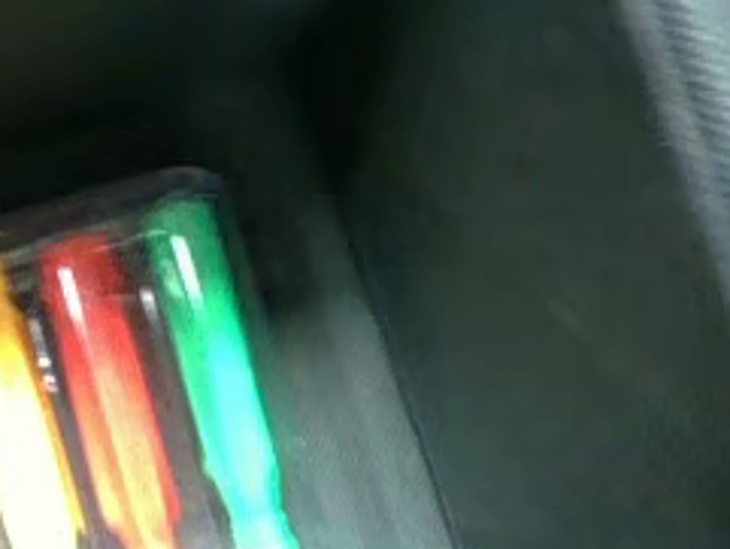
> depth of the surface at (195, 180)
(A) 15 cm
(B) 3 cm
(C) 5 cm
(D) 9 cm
(A) 15 cm
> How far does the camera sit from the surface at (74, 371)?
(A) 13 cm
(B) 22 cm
(A) 13 cm
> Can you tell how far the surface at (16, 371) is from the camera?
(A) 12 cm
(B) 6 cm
(A) 12 cm
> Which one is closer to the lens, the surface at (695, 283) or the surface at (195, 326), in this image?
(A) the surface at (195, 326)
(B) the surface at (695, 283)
(B) the surface at (695, 283)
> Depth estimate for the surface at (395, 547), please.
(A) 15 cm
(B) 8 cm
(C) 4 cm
(A) 15 cm
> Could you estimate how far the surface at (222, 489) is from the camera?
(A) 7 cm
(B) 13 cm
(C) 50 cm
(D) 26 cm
(B) 13 cm
